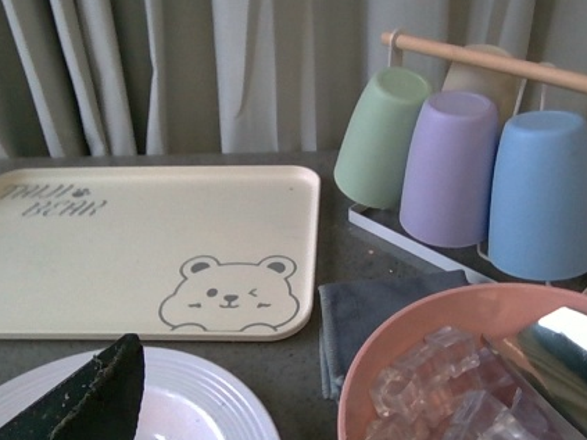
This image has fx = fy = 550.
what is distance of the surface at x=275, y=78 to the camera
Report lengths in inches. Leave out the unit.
25.0
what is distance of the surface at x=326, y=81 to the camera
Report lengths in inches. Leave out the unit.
26.1
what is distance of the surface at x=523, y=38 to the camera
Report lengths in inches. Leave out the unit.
23.3
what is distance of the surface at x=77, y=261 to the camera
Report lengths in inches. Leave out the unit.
20.8
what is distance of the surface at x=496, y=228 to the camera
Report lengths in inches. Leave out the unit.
15.7
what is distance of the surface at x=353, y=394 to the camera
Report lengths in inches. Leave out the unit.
10.4
